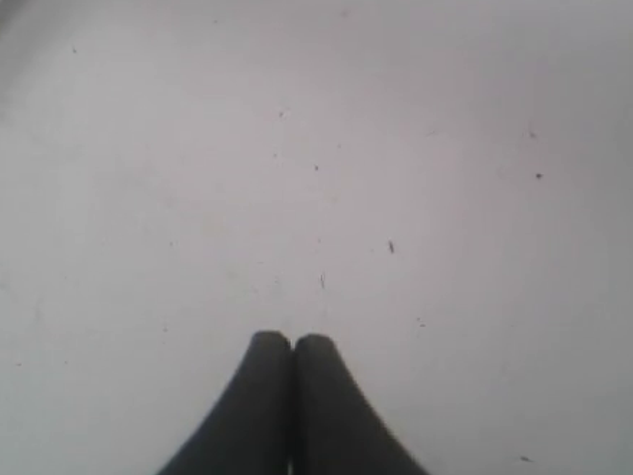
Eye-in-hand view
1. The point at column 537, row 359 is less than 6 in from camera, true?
No
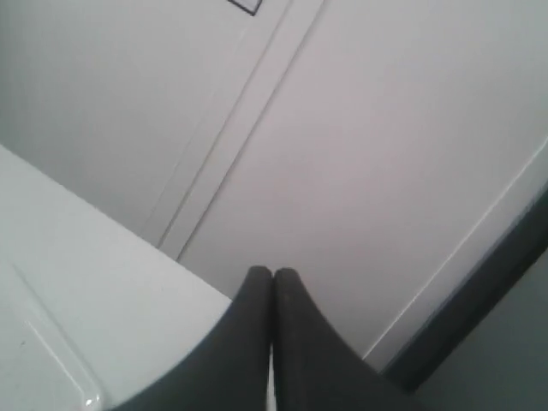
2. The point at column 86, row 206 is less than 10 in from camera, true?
No
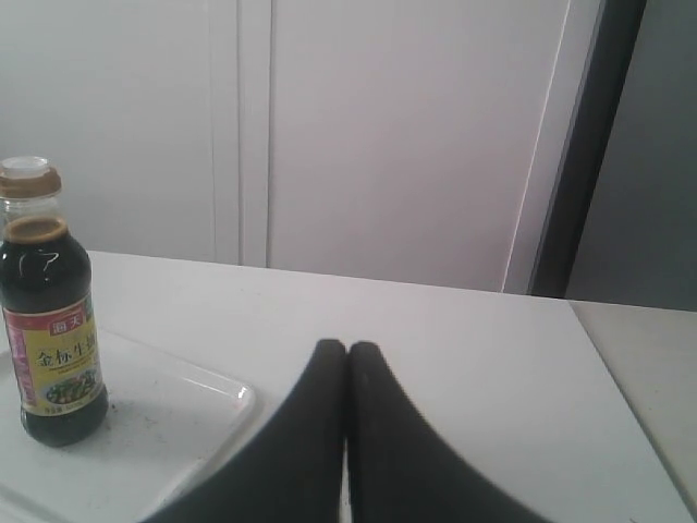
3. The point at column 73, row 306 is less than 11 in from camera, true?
No
